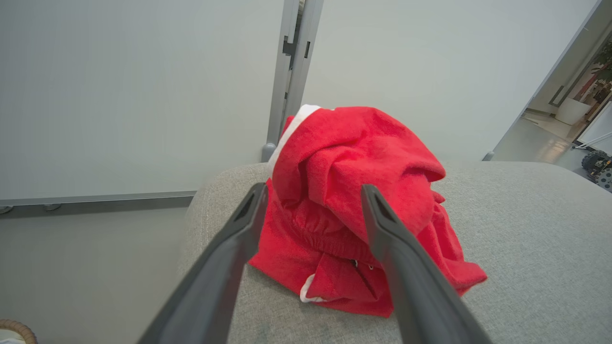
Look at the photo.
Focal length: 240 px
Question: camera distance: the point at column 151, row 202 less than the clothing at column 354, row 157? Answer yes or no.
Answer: no

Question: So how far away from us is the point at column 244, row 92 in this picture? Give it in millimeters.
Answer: 554 mm

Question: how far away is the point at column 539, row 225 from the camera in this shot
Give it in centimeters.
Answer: 34.9 cm

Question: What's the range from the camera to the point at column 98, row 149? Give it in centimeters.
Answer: 51.9 cm

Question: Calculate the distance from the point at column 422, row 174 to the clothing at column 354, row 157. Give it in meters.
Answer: 0.050 m

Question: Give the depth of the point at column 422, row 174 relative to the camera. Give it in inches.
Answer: 6.5 in

